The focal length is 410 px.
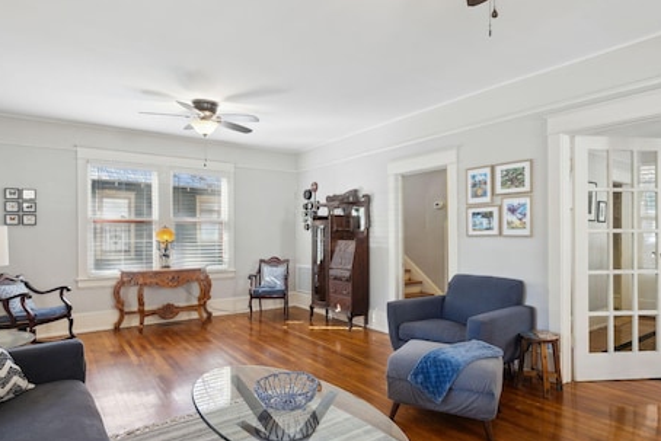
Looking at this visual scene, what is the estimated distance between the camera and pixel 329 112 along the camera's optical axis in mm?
4590

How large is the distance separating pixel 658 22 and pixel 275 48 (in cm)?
253

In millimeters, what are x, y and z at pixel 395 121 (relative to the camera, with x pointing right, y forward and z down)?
(778, 4853, -1168)

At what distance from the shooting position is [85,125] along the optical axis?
5.17 metres

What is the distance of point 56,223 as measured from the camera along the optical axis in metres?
4.99

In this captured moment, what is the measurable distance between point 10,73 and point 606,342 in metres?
5.47

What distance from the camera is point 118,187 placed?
5.43 metres

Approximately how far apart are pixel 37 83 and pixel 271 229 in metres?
3.55

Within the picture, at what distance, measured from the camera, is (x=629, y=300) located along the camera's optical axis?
129 inches

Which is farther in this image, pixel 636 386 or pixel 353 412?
pixel 636 386

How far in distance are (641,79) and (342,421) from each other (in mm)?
2993

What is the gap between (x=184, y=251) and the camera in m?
5.87

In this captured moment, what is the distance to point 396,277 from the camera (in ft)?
16.0

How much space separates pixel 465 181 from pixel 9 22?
3.74 metres

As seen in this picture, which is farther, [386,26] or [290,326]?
[290,326]

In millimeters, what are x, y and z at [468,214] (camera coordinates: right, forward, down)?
(1369, 3990, -51)

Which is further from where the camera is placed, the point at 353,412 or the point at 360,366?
the point at 360,366

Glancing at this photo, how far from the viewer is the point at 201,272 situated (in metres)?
5.63

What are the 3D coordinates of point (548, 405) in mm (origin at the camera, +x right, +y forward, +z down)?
(1545, 2781, 1313)

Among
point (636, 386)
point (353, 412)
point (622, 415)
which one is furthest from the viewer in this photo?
point (636, 386)

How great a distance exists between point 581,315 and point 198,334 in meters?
4.04

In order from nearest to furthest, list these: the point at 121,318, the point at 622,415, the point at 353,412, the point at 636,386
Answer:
the point at 353,412, the point at 622,415, the point at 636,386, the point at 121,318

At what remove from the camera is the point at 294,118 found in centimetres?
482
